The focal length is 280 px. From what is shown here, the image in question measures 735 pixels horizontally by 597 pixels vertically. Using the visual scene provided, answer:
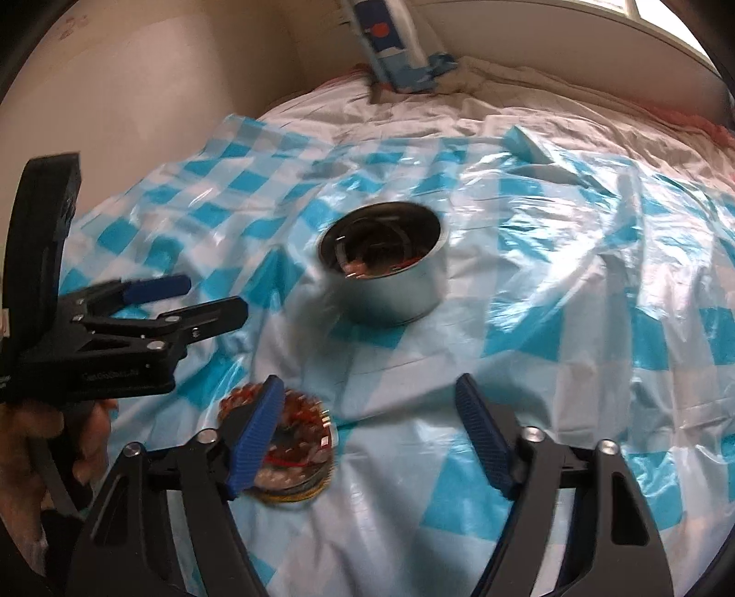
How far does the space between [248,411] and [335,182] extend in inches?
13.80

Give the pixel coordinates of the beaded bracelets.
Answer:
(285, 441)

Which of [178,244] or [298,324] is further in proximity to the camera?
[178,244]

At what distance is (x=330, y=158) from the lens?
47.6 cm

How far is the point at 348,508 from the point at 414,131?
60.6 cm

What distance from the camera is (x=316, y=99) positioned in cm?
58.1

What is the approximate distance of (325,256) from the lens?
0.705 ft

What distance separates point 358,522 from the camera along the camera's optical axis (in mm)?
106

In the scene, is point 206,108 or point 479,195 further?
point 206,108

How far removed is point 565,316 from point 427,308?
0.322ft

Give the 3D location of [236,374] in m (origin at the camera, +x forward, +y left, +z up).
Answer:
(0.203, 0.106, -0.052)

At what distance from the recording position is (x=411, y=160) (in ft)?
1.367

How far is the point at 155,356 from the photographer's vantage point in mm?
80

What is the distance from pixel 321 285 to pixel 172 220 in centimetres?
27.4

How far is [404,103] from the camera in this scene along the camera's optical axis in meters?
0.642

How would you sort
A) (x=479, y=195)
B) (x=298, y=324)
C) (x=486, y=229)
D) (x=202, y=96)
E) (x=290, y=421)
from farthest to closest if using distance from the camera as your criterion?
(x=202, y=96)
(x=479, y=195)
(x=486, y=229)
(x=298, y=324)
(x=290, y=421)

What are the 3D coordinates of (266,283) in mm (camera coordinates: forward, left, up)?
(243, 92, 23)

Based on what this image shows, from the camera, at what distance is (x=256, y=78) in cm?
71.3
